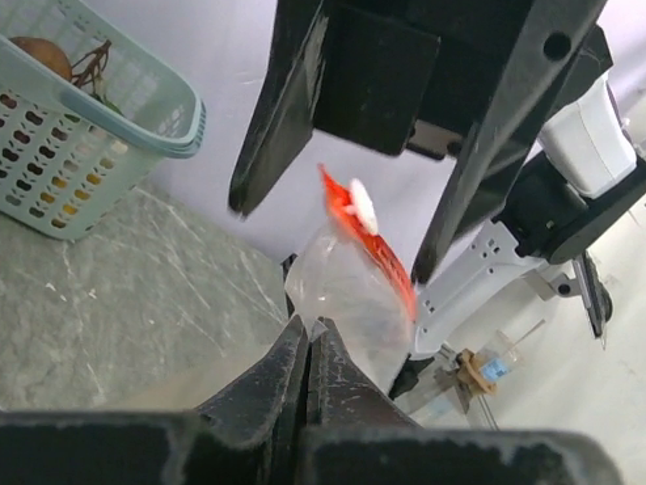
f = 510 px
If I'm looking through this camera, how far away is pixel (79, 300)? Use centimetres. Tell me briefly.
It's about 50.4 cm away.

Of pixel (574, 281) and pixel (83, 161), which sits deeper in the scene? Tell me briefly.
Pixel (574, 281).

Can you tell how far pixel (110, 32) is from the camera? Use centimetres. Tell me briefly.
The camera is 57.1 cm from pixel (110, 32).

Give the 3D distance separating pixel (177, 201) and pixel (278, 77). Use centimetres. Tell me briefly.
I'd say 64.0 cm.

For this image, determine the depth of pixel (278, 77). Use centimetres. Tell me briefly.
Maybe 15.2 cm.

